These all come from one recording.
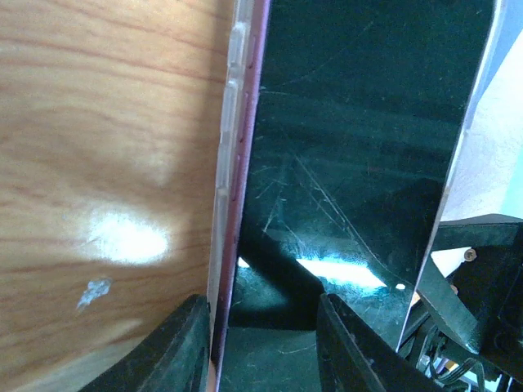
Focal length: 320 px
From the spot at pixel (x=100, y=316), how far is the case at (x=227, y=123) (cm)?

5.7 cm

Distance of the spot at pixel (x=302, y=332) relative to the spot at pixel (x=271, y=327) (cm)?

1.2 cm

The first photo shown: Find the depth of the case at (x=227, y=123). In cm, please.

8.6 cm

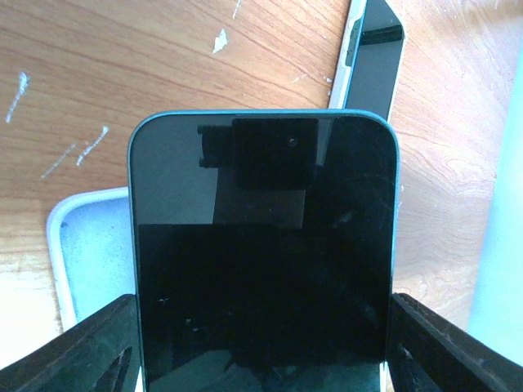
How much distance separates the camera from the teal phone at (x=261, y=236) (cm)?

8.6 cm

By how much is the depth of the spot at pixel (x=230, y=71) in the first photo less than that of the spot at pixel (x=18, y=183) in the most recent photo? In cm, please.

3.7 cm

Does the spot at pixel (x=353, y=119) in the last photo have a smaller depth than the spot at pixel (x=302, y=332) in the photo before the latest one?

yes

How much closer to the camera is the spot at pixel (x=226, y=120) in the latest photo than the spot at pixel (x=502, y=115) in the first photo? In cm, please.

27.4 cm

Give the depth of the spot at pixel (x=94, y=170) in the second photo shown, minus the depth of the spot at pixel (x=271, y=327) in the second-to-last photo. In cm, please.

3.6 cm

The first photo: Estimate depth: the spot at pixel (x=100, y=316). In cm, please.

7.5 cm

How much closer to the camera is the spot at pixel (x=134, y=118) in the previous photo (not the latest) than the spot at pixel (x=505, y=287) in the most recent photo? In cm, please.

56.9 cm

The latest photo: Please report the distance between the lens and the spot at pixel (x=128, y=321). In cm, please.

8.5 cm

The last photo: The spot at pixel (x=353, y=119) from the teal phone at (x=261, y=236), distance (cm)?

3.9 cm

